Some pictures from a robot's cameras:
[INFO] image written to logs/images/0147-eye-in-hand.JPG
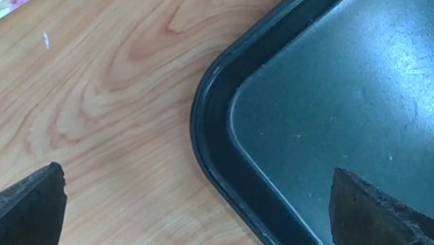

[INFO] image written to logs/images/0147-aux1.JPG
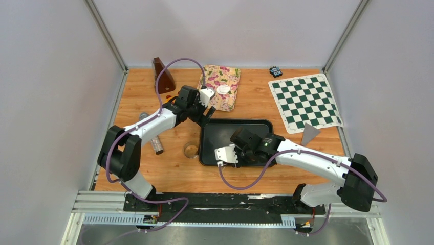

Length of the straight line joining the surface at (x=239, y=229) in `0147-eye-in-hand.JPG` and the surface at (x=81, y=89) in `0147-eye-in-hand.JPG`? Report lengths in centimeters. Around 9.9 centimeters, point to point.
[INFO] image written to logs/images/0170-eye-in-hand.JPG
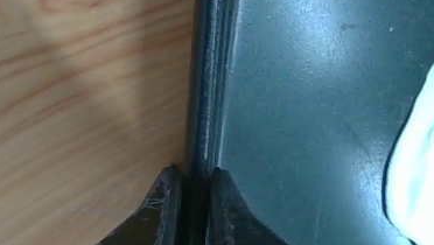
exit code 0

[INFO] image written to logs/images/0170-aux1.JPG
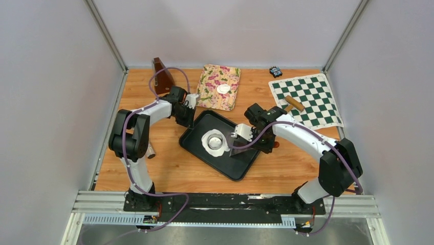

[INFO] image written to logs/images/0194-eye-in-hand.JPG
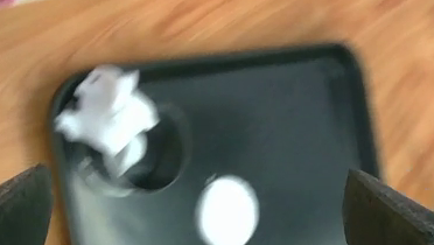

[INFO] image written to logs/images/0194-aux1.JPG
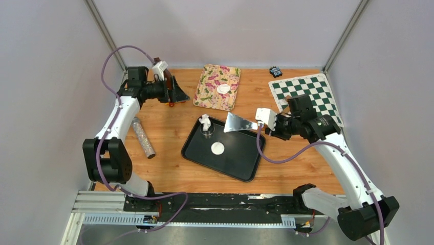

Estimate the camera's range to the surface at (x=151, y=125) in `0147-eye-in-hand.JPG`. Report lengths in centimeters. Maybe 23.3 centimeters.
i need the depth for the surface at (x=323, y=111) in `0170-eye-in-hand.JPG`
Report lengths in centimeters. 15.9 centimeters from the camera.
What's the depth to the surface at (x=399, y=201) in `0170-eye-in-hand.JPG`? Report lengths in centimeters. The camera is 18.2 centimeters from the surface at (x=399, y=201) in `0170-eye-in-hand.JPG`.
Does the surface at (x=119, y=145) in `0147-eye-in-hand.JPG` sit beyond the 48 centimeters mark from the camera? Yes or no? no
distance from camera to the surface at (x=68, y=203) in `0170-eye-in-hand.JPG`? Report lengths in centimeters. The depth is 14.8 centimeters.
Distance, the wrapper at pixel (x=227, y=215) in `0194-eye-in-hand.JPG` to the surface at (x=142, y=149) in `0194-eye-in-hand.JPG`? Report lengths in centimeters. Approximately 10.9 centimeters.
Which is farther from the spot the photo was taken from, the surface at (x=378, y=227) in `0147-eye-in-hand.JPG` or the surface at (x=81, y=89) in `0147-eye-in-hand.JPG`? The surface at (x=81, y=89) in `0147-eye-in-hand.JPG`, I'd say.
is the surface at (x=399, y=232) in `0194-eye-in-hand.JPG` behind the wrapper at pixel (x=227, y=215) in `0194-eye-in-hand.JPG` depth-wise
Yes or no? no
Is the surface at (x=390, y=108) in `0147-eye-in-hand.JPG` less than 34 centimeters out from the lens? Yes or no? yes
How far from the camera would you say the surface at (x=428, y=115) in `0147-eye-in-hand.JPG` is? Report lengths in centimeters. Its depth is about 22.6 centimeters.
